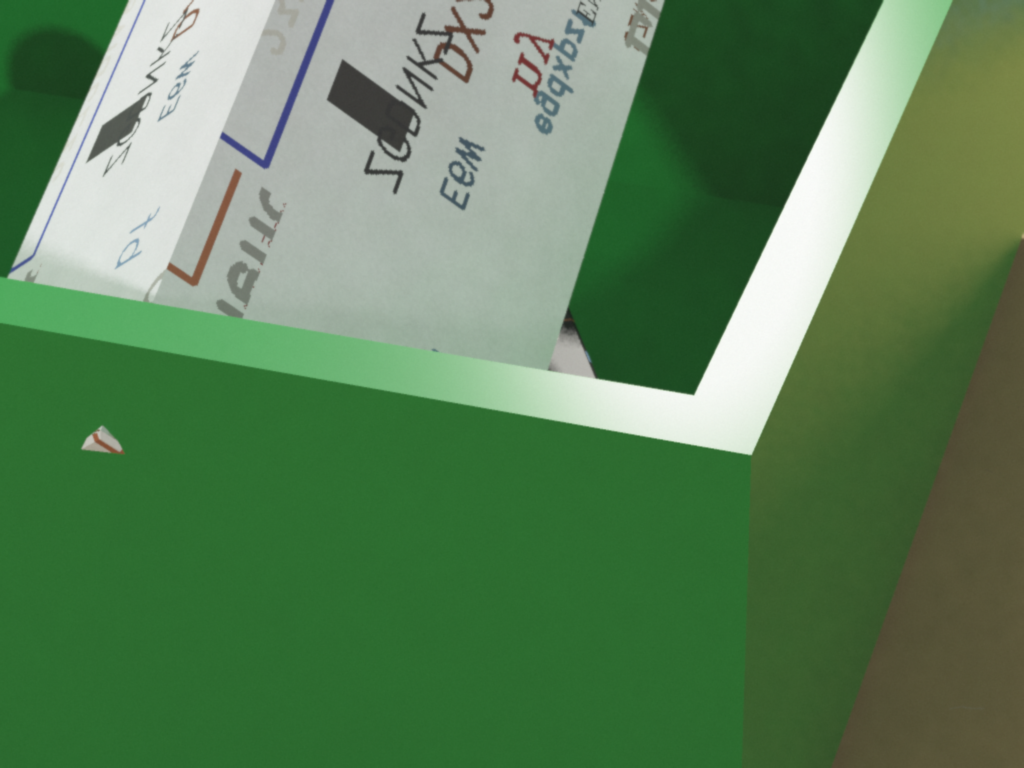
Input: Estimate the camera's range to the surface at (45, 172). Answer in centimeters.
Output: 74.1 cm
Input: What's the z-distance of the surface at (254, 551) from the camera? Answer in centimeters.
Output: 49.0 cm
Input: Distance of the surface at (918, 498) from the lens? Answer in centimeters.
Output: 62.3 cm
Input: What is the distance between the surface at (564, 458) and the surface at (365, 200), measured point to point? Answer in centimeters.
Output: 9.0 cm
